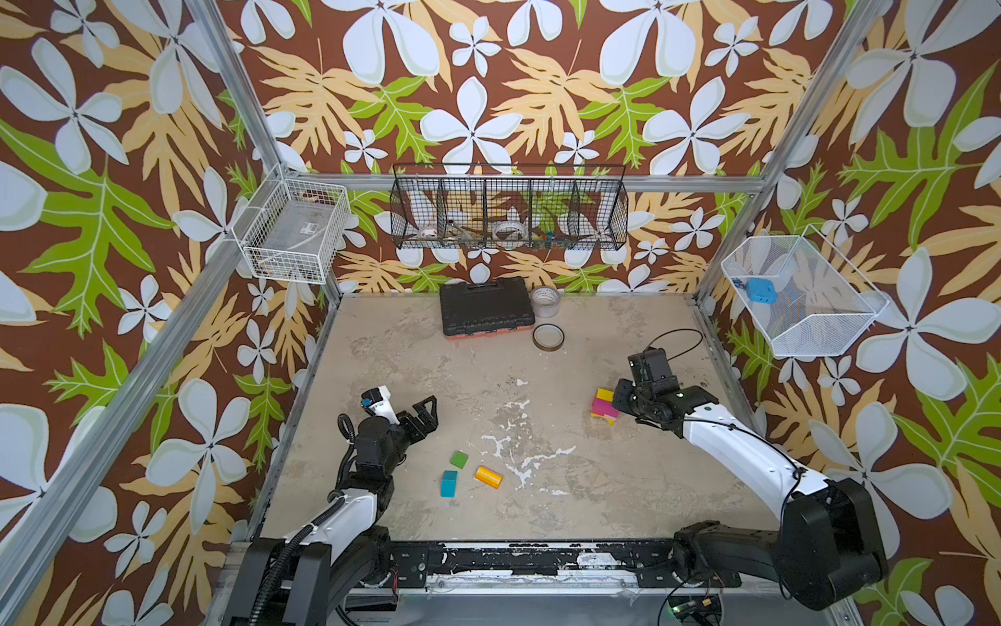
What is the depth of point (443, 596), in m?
0.734
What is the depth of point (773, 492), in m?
0.458
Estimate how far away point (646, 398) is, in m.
0.693
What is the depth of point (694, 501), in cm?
83.7
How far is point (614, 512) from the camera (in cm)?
82.6
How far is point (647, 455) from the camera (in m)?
0.907
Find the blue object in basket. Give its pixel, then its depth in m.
(763, 290), 0.872 m
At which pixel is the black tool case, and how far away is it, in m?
(466, 310), 1.137 m
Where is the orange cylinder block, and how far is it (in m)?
(486, 476), 0.854 m
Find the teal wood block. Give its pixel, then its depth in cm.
(449, 478), 86.6 cm
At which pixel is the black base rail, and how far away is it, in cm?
(654, 564), 75.4 cm
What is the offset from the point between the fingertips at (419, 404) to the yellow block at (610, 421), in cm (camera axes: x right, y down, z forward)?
45.6, 5.1, 5.1
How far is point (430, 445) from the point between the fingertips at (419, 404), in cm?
11.8
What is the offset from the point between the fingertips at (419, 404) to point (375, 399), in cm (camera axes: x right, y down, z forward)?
-6.5, -3.0, -11.1
